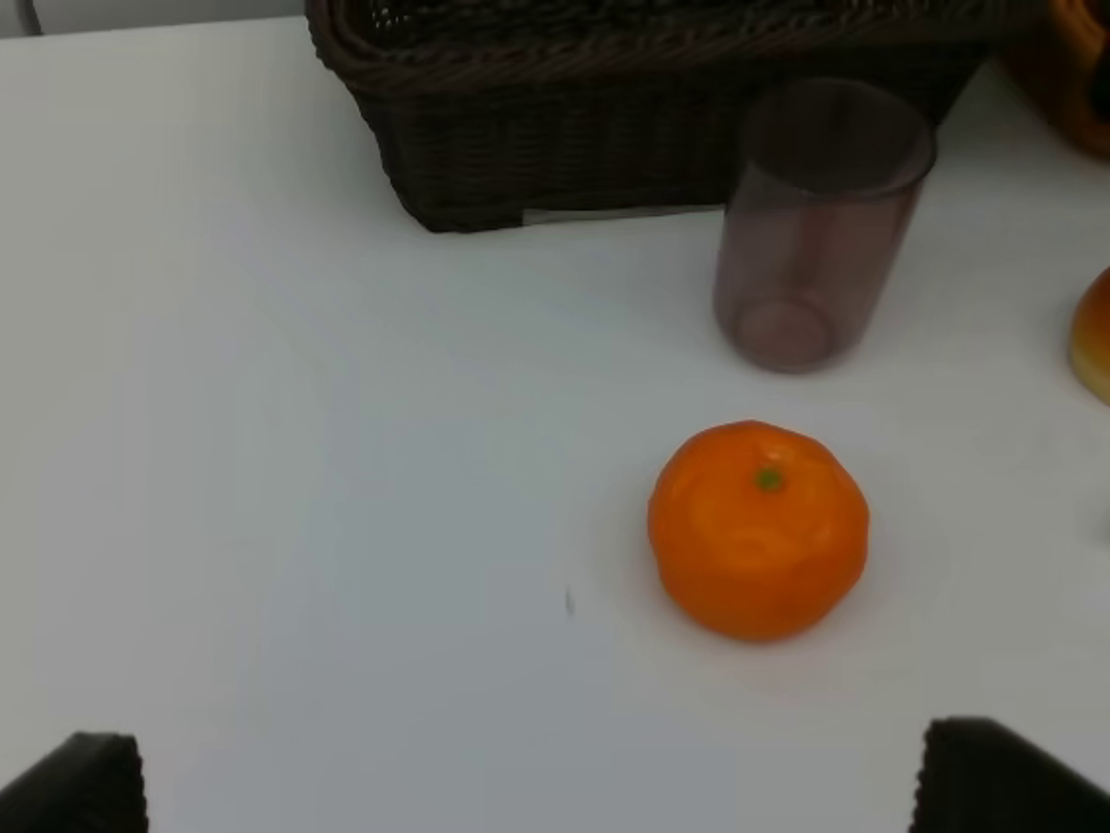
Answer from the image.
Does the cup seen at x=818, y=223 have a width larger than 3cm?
yes
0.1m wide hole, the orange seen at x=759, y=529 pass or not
yes
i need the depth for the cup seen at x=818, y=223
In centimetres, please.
It's 42.9cm away.
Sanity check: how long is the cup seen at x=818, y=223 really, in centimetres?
close to 11.5cm
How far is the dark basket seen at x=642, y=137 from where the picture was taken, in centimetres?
Around 51.4cm.
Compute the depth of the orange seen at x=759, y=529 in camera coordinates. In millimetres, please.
Depth: 392mm.
